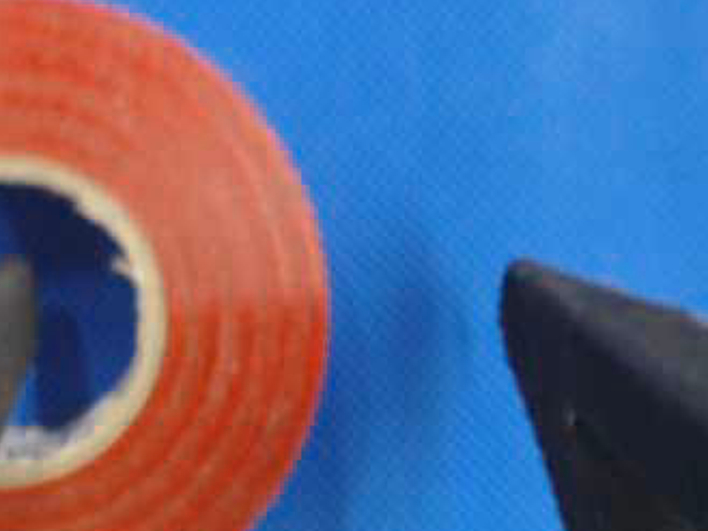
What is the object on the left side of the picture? A roll of tape
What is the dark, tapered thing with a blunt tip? A gripper finger
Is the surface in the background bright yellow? No, it's blue
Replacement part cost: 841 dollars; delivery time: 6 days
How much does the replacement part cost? 841 dollars
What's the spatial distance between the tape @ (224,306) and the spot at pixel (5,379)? 27 mm.
